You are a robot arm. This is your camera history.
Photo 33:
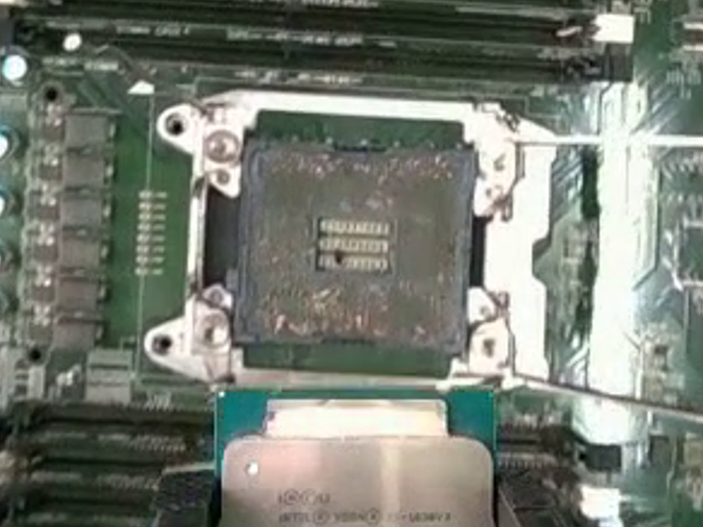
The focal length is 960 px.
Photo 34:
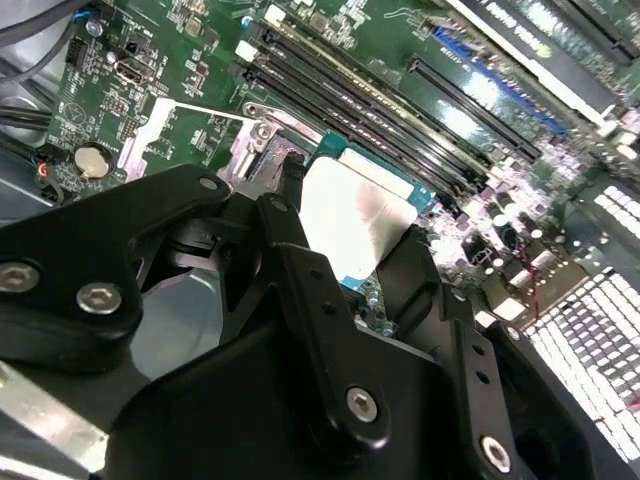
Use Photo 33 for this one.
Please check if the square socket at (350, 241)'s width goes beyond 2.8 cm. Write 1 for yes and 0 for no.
1

